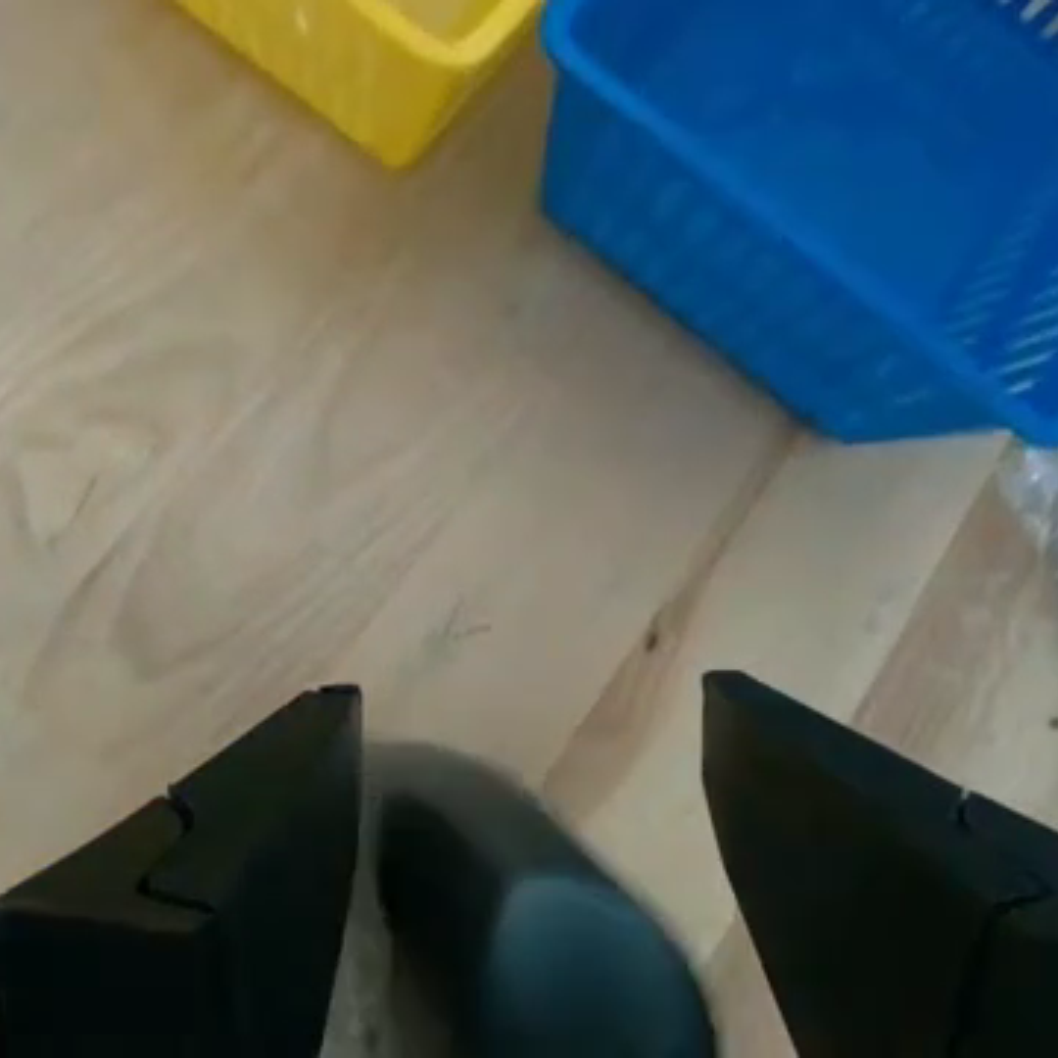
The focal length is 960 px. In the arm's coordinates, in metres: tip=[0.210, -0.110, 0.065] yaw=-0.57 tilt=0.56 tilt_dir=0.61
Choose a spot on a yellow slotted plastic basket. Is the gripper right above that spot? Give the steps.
Yellow slotted plastic basket: pixel (386, 63)
Going straight down, the gripper lands at: (393, 702)
Error right in the image ≈ -0.010 m
Error up in the image ≈ 0.109 m
Image right, in the arm's axes = (cos(yaw), sin(yaw)) = (cos(-0.57), sin(-0.57)) = (0.842, -0.540)
Image up, in the arm's axes = (-sin(yaw), cos(yaw)) = (0.540, 0.842)
Move = error right × image right + error up × image up = -0.010 × (0.842, -0.540) + 0.109 × (0.540, 0.842) = (0.050, 0.097) m
Goal = tip + move = (0.210, -0.110) + (0.050, 0.097) = (0.260, -0.013) m
Distance to move = √(0.050² + 0.097²) = 0.109 m
Lined up (within 0.02 m)? 0.109 ≥ 0.02, so no
